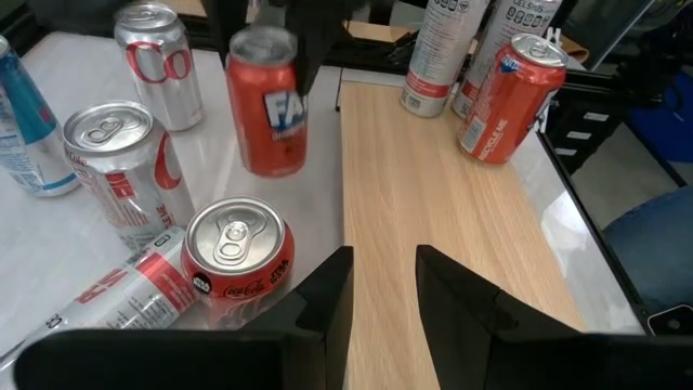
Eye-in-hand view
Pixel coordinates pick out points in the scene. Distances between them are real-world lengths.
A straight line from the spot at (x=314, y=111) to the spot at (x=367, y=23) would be 28.7 cm long.
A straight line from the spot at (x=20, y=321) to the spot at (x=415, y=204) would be 33.6 cm long.
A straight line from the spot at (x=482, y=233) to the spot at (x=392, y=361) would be 15.1 cm long.
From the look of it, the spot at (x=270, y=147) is 30.4 cm from the camera.
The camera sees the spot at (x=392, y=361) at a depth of 24.8 cm.
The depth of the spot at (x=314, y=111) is 48.4 cm.
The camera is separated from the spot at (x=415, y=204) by 34.1 cm.
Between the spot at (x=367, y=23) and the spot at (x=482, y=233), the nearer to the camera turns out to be the spot at (x=482, y=233).
